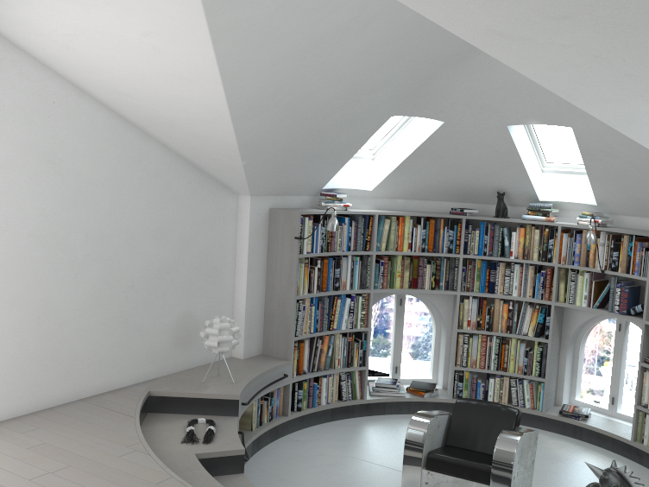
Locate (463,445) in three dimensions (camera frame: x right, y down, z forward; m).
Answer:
(1.07, 1.56, 5.85)

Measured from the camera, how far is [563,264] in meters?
7.28

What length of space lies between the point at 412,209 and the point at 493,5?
4.90 metres

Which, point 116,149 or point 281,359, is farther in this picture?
point 281,359

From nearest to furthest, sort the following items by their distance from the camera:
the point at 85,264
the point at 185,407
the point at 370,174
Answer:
1. the point at 85,264
2. the point at 185,407
3. the point at 370,174

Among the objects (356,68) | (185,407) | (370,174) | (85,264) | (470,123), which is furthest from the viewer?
(370,174)

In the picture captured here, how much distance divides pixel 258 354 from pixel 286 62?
3.28 meters

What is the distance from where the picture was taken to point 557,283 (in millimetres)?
7376

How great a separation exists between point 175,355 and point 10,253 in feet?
5.89

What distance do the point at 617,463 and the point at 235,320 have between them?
365cm

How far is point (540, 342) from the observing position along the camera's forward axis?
7.63 m

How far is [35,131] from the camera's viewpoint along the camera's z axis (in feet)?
16.8

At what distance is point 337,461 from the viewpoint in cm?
648

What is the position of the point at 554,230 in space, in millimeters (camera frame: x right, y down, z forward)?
(2235, -130, 7338)

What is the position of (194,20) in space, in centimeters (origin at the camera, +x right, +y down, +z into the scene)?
(-66, -113, 390)

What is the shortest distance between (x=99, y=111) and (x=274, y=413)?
3092mm

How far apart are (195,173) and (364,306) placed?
2.20 metres

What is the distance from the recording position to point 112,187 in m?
5.68

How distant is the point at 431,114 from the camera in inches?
256

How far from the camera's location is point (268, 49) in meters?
4.42

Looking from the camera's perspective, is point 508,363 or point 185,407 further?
point 508,363

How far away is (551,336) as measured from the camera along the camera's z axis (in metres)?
7.39

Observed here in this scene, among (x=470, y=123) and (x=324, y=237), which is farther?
(x=324, y=237)
